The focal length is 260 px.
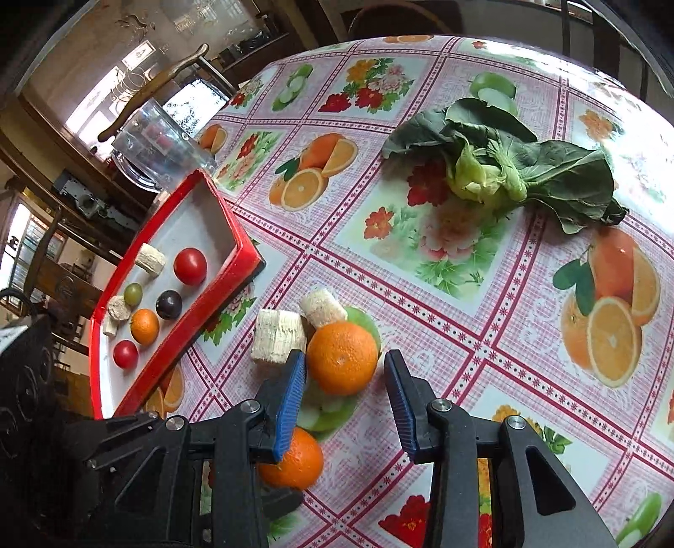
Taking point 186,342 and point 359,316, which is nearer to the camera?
point 359,316

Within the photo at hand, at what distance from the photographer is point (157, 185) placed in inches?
11.68

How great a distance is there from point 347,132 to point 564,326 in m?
0.225

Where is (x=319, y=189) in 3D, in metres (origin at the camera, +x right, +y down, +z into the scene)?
(-0.020, -0.081, 0.196)

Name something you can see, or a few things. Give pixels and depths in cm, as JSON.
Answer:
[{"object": "orange", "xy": [342, 357], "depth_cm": 11.0}, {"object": "red tray", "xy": [236, 236], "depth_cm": 16.4}]

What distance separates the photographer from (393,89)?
19.0 cm

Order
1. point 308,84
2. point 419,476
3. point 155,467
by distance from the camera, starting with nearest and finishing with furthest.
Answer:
point 155,467
point 419,476
point 308,84

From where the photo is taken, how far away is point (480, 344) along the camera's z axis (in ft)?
0.375

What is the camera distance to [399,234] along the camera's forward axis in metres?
0.154

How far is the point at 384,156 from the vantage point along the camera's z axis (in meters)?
0.174

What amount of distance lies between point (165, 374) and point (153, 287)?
11.8 centimetres

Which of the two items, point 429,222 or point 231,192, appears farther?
point 231,192

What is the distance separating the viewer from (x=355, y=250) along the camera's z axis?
161 millimetres

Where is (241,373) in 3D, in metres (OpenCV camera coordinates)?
(-0.069, 0.056, 0.159)

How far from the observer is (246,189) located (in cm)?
24.5

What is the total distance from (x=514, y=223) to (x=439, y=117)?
0.104 m

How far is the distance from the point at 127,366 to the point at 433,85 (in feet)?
1.353

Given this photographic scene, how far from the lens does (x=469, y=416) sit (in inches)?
2.77
